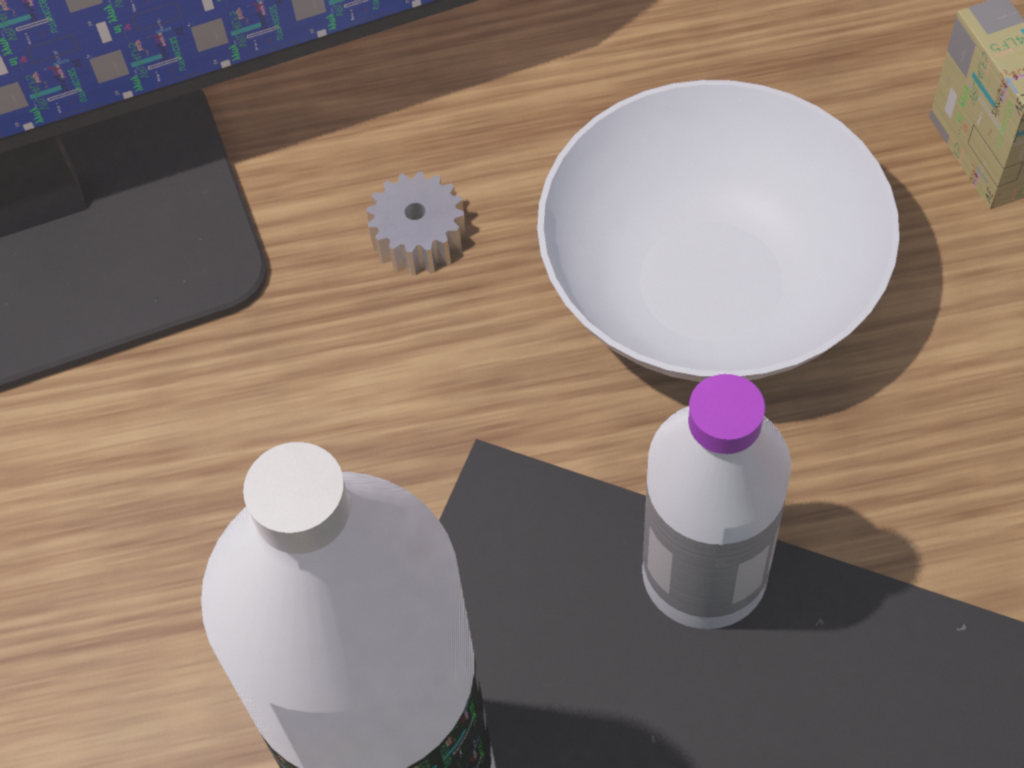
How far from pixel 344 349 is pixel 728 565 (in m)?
0.258

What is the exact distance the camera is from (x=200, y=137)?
954 mm

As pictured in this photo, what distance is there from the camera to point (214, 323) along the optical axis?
90.4 cm

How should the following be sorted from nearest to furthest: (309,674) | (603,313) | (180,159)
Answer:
(309,674)
(603,313)
(180,159)

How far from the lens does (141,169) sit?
0.945 meters

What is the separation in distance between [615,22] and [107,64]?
311 millimetres

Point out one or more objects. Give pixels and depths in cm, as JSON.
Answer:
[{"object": "bowl", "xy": [718, 229], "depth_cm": 91.4}, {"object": "gear", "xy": [416, 223], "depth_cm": 90.2}]

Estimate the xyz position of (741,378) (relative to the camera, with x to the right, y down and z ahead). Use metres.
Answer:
(0.093, -0.002, 0.682)

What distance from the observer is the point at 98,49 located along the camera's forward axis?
0.823 metres

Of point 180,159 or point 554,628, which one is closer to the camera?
point 554,628

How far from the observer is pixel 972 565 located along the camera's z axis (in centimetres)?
81.6

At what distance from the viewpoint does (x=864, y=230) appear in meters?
0.870

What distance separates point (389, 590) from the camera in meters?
0.540

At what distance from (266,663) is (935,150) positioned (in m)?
0.549

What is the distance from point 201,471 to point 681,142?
309 millimetres

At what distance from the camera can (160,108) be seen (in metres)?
0.966

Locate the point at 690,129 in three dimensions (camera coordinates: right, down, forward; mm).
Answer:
(96, -137, 909)

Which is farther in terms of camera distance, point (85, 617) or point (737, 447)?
point (85, 617)
